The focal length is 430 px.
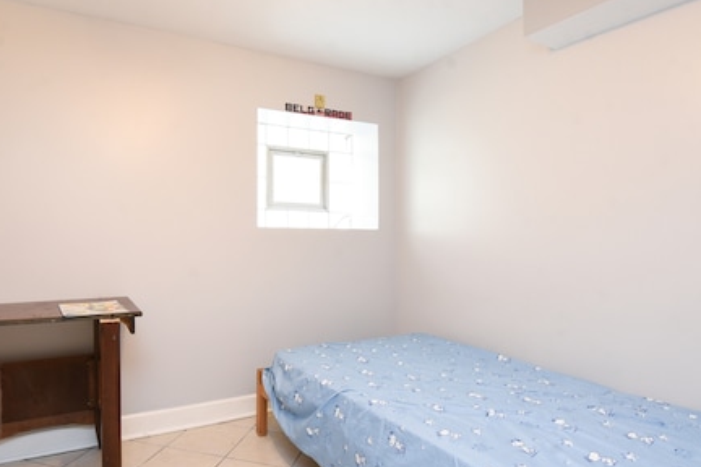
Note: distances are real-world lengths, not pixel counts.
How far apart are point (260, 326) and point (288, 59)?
185 cm

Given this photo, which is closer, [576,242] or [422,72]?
[576,242]

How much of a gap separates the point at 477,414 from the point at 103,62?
2.62 meters

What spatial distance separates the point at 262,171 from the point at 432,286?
1476 millimetres

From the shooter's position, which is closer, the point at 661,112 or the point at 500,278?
the point at 661,112

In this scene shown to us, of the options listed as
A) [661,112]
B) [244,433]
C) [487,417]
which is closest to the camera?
[487,417]

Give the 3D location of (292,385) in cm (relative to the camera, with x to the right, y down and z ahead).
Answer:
(-31, 79, 221)

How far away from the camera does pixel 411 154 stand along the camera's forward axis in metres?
3.41

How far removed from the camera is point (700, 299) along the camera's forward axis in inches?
78.3

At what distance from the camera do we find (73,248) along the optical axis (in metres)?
2.25

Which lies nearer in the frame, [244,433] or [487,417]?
[487,417]

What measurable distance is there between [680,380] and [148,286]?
8.71 feet

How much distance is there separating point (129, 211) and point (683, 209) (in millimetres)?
2713

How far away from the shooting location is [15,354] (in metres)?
2.07

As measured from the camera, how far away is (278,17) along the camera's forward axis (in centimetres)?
247

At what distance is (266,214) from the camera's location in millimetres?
3062

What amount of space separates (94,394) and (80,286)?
61 cm

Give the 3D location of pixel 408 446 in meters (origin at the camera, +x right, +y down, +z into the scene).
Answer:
(0.19, 0.75, 1.53)

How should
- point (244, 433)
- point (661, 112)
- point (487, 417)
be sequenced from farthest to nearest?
point (244, 433), point (661, 112), point (487, 417)

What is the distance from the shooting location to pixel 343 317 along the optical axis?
324cm

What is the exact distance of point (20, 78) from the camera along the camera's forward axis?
2.12 metres

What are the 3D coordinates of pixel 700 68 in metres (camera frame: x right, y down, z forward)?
(1.39, -0.66, 2.01)

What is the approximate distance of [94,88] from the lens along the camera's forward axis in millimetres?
2322
